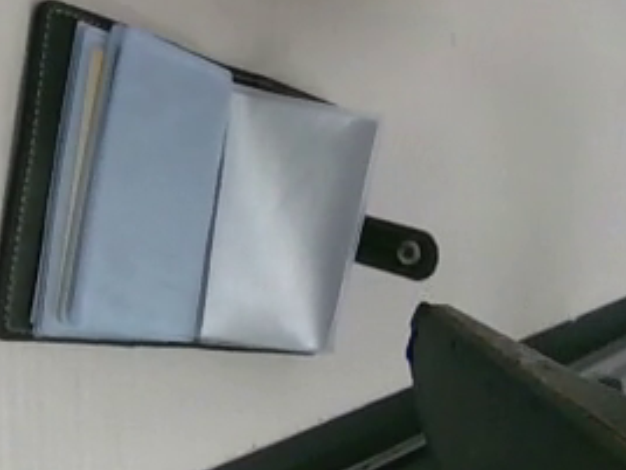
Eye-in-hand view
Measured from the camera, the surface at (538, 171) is 57 centimeters away.
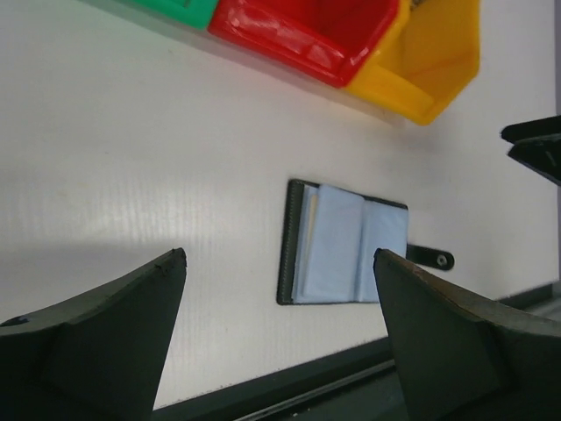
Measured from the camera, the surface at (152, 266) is 12 centimeters away.
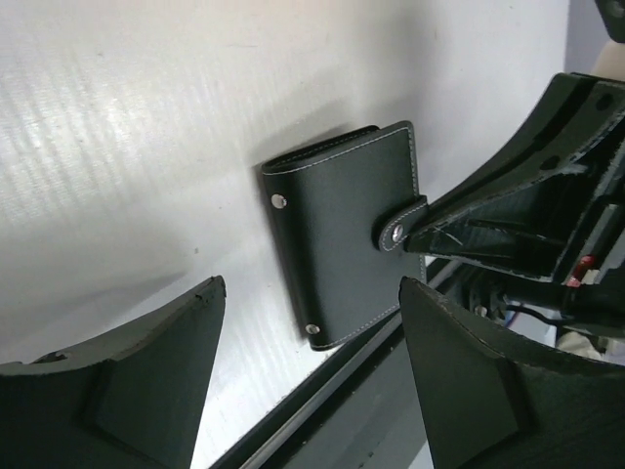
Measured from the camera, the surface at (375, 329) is 27 centimeters away.
